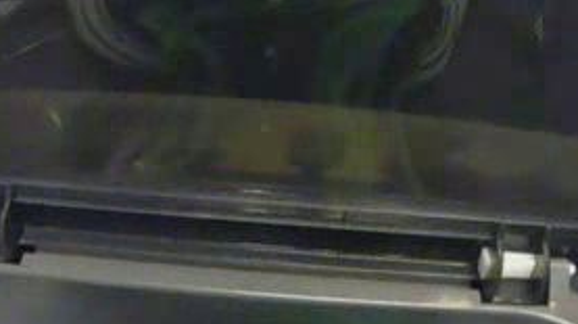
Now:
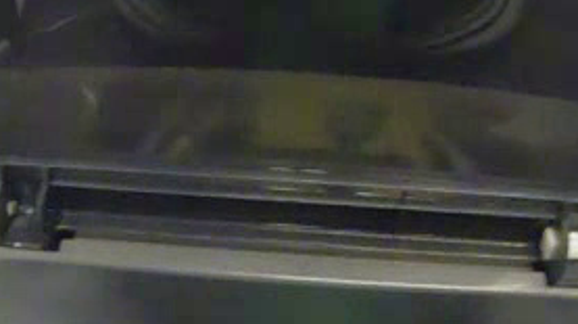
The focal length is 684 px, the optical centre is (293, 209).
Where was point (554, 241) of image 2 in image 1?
[489, 260]
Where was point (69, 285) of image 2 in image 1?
[31, 297]
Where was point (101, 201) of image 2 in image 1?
[62, 217]
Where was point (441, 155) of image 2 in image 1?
[384, 178]
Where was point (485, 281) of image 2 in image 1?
[424, 298]
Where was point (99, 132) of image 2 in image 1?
[62, 152]
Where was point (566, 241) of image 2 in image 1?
[501, 260]
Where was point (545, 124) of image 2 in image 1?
[480, 149]
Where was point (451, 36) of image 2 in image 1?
[388, 66]
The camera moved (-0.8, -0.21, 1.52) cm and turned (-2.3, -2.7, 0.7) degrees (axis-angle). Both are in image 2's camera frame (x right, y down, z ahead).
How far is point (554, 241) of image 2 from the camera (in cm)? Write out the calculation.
In image 1: (489, 260)
Lens distortion: too large to triangulate
Estimated depth ~ 26.9 cm
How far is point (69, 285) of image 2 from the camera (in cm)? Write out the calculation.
In image 1: (31, 297)
Lens distortion: too large to triangulate
Estimated depth ~ 27.8 cm
